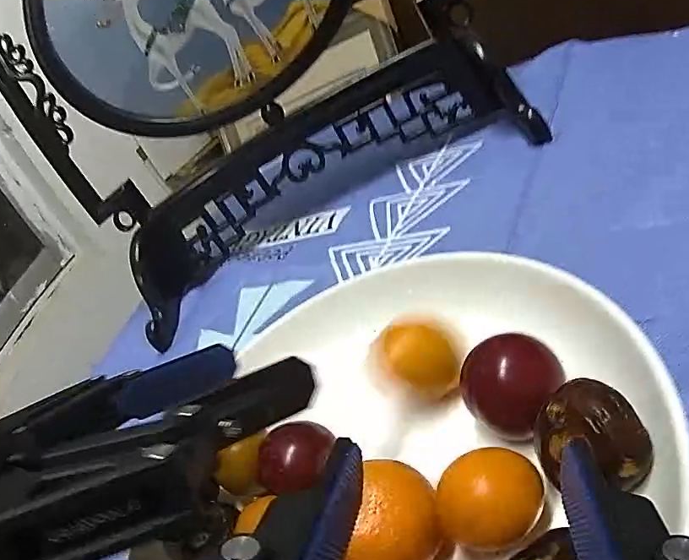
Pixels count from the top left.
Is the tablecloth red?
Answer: No, it's blue.
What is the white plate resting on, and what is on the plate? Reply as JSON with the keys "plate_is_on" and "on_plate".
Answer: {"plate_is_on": "blue tablecloth", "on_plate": "round orange, dark red and brown items that look like fruit"}
Estimate the true distance between the spot at pixel 89,122 and the orange @ 490,498.
Answer: The orange @ 490,498 lies at a distance from the spot at pixel 89,122 of about 147.8 cm.
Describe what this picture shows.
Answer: A gripper reaches over a white plate of round orange, dark red and brown items on a blue tablecloth, with a decorative picture in a black stand behind it.
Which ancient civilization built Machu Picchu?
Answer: The Inca
